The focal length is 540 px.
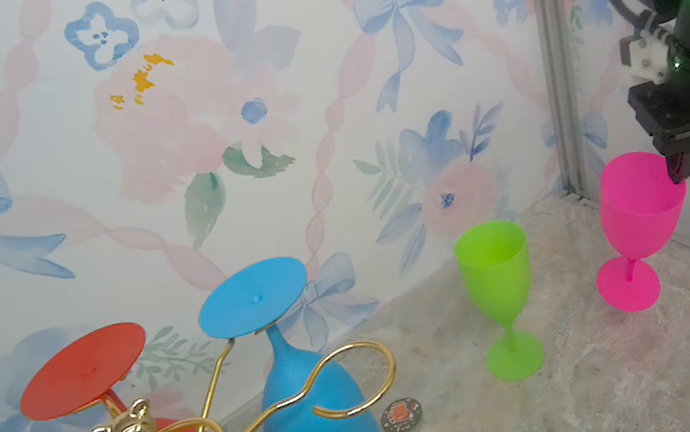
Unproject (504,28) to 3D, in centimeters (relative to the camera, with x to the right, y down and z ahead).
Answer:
(25.4, -27.6, 81.0)

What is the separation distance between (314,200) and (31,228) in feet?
1.003

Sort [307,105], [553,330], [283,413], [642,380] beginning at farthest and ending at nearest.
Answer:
1. [307,105]
2. [553,330]
3. [642,380]
4. [283,413]

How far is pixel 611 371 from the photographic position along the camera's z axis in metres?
0.588

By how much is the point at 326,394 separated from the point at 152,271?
362mm

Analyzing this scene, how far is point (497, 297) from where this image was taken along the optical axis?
0.579m

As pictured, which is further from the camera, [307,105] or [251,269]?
[307,105]

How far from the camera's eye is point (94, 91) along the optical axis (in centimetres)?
63.8

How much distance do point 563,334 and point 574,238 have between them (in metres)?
0.194

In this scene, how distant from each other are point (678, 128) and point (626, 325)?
31.2 cm

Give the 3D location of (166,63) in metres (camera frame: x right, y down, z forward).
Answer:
(-0.189, -0.161, 0.654)

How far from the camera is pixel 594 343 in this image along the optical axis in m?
0.627

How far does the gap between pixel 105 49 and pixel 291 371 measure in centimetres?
39.9

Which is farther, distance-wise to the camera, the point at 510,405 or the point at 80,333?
the point at 80,333

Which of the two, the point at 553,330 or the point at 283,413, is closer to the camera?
the point at 283,413

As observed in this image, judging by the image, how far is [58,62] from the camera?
0.618 metres

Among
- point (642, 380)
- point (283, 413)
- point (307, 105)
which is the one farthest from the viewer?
point (307, 105)

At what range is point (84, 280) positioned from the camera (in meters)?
0.689

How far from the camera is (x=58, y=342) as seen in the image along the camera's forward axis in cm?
69.8

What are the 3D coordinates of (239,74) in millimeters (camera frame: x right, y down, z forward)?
(-117, -160, 687)

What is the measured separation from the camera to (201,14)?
25.65 inches

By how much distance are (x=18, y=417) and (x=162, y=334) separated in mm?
156

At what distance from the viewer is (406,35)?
75.1cm
